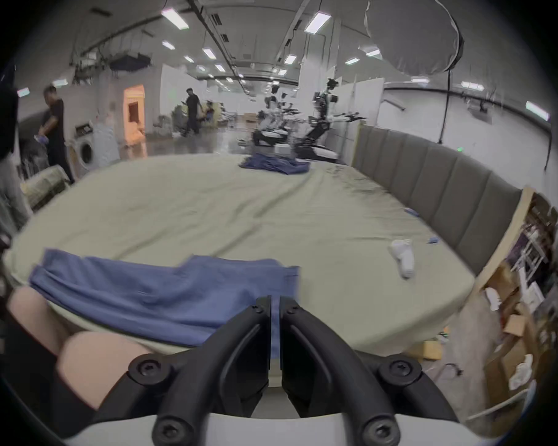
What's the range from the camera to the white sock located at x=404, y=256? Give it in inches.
The depth of the white sock located at x=404, y=256 is 15.8 inches.
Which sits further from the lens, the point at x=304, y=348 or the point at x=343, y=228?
Comparing the point at x=343, y=228 with the point at x=304, y=348, the object at greater depth is the point at x=343, y=228.
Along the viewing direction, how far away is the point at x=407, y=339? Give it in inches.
The point at x=407, y=339 appears at a camera distance of 10.4 inches.
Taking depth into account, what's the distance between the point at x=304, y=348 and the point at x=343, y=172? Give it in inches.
The actual distance between the point at x=304, y=348 and the point at x=343, y=172 is close to 44.4 inches.
